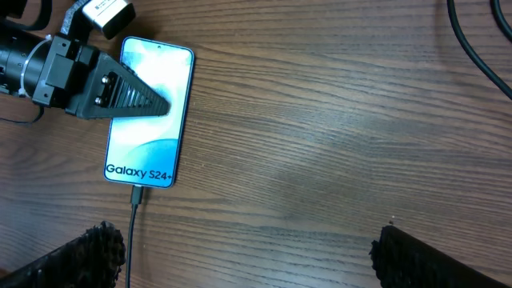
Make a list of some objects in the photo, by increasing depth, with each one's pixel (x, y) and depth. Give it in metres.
1. black charging cable: [469, 50], 0.212 m
2. blue smartphone: [144, 151], 0.287 m
3. black charging cable: [137, 194], 0.294 m

